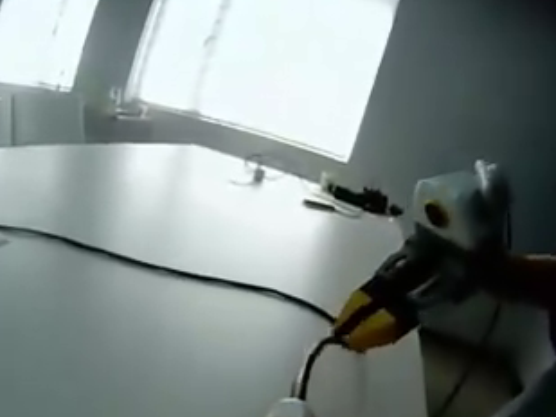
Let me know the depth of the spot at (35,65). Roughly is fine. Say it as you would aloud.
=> three hundred thirty-six centimetres
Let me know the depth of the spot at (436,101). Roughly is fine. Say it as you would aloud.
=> two hundred nineteen centimetres
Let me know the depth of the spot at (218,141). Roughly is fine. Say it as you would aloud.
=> two hundred seventy-three centimetres
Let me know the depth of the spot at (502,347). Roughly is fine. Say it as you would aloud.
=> two hundred twenty-one centimetres
